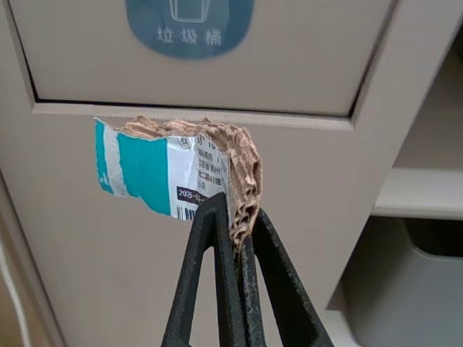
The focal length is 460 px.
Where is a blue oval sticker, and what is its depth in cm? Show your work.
Pixel: (188, 7)
Edge pixels: (127, 16), (251, 16)
Size in pixels = 251 − 127 = 124 px
Real size ≈ 10.0 cm
Distance = focal length × real size / size in pixels = 460 × 10.0 / 124 = 37.1 cm
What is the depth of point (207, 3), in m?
0.36
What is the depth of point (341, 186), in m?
0.49
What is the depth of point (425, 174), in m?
0.56
